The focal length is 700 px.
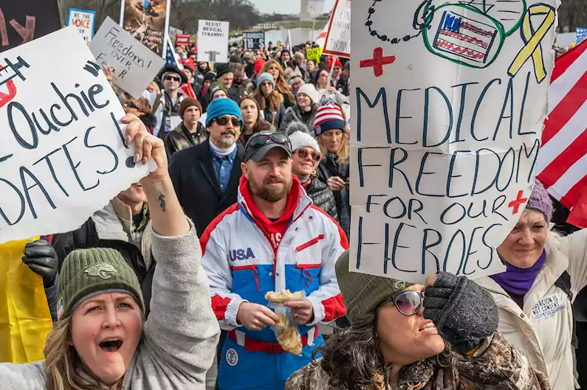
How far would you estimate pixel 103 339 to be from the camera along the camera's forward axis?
73.4 inches

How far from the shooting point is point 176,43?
29.7m

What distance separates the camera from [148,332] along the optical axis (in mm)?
1922

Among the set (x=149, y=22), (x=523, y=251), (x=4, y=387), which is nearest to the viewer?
(x=4, y=387)

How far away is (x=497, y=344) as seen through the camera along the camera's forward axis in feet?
5.90

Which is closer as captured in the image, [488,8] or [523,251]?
[488,8]

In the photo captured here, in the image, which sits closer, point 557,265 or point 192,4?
point 557,265

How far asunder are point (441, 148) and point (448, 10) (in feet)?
1.12

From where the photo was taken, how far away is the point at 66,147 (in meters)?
1.80

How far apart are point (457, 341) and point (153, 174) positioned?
88 centimetres

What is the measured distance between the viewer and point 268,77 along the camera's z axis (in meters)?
10.4

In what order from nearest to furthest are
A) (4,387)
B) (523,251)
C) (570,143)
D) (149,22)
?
(4,387)
(523,251)
(570,143)
(149,22)

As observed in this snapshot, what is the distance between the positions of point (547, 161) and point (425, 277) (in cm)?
149

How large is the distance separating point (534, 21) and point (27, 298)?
206 cm

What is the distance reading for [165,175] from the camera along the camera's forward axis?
5.91 feet

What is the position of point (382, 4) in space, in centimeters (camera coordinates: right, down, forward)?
(22, -47, 174)

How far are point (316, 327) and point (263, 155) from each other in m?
0.88

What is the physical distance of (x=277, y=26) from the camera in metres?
67.1

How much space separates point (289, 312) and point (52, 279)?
1042mm

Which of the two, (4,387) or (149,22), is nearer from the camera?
(4,387)

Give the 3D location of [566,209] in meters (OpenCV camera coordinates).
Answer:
(1.46, 0.08, 3.90)

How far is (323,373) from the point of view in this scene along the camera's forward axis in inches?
76.9

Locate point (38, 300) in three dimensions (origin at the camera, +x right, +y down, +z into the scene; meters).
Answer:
(-1.02, 0.42, 2.70)
